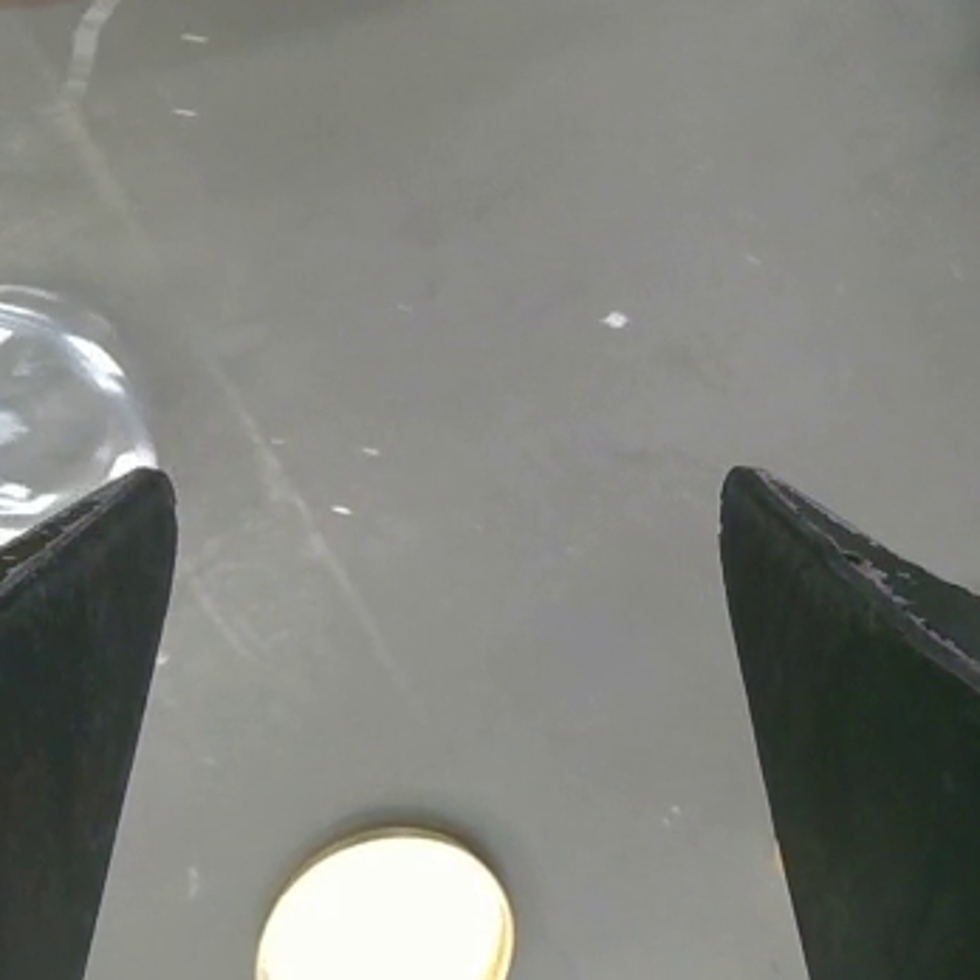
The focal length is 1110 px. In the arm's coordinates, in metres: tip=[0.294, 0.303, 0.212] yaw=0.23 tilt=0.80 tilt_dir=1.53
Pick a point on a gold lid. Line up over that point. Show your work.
Gold lid: at (396, 922)
Going straight down, the gripper lands at: (280, 334)
Gap right in the image: about 0.037 m
Gap up in the image: about -0.202 m
Image right, in the arm's axes = (cos(yaw), sin(yaw)) = (cos(0.23), sin(0.23)) = (0.974, 0.228)
Image up, in the arm's axes = (-sin(yaw), cos(yaw)) = (-0.228, 0.974)
Move = gap right * image right + gap up * image up = 0.037 * (0.974, 0.228) + (-0.202) * (-0.228, 0.974) = (0.082, -0.188) m
New position = tip + move = (0.294, 0.303) + (0.082, -0.188) = (0.376, 0.115) m
Length of the move = sqrt(0.082^2 + (-0.188)^2) = 0.205 m
Lined up before moving (within 0.02 m)? 0.205 >= 0.02, so no
